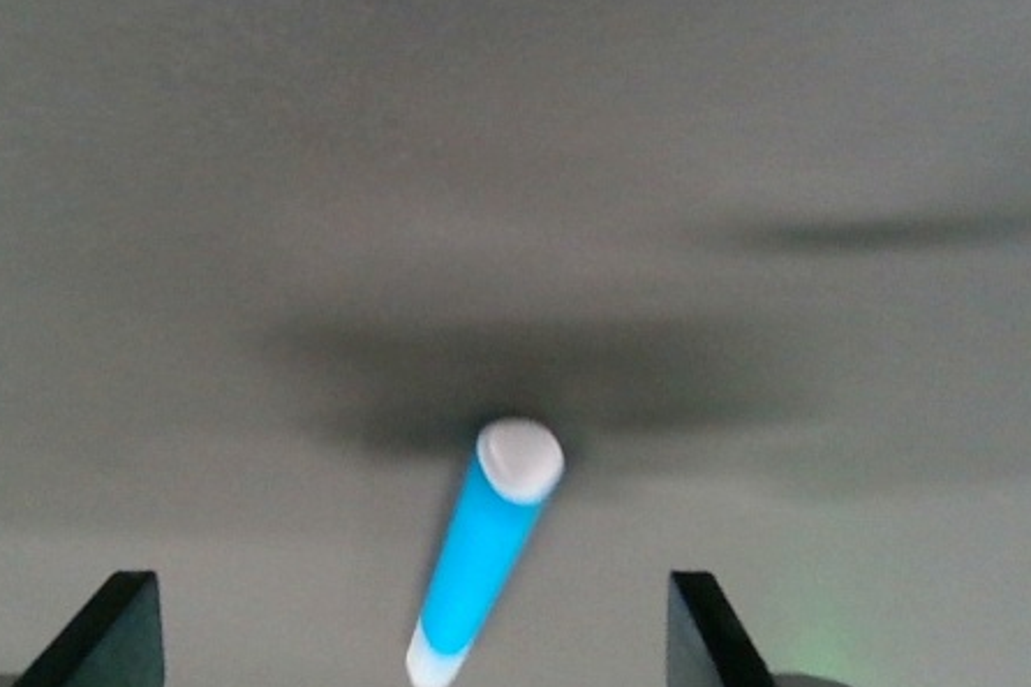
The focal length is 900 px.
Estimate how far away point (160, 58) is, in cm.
10.4
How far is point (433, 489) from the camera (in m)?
0.178
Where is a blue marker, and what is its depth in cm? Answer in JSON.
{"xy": [518, 461], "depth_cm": 15.3}
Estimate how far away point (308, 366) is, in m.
0.149
